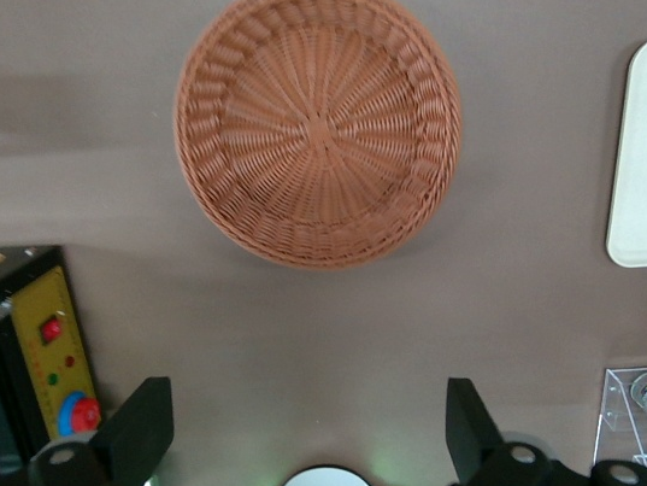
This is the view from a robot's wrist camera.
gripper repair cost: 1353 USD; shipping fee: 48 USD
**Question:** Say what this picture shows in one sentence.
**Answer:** A gripper's view of a grey surface holding a reddish-brown wicker basket, with a yellow and black device and a few other objects partly visible around the edges.

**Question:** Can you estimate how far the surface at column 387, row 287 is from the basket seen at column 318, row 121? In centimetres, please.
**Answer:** Around 22.1 centimetres.

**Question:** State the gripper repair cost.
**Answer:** The gripper repair cost is 1353 USD.

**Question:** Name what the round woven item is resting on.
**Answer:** A plain grey surface.

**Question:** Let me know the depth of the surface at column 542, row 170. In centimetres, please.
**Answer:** Around 52.9 centimetres.

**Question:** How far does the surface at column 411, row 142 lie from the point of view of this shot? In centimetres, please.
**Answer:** Around 51.1 centimetres.

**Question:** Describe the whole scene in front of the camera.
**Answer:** A round, empty wicker basket sits on a grey surface near the top of the view. A black and yellow device with red and blue parts is at the left, while a white object with rounded corners and a clear item are partly visible at the right. Two black gripper fingers reach in from the bottom, with part of a white rounded object between them.

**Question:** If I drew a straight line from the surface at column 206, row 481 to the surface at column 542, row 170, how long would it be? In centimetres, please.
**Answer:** Around 64.1 centimetres.

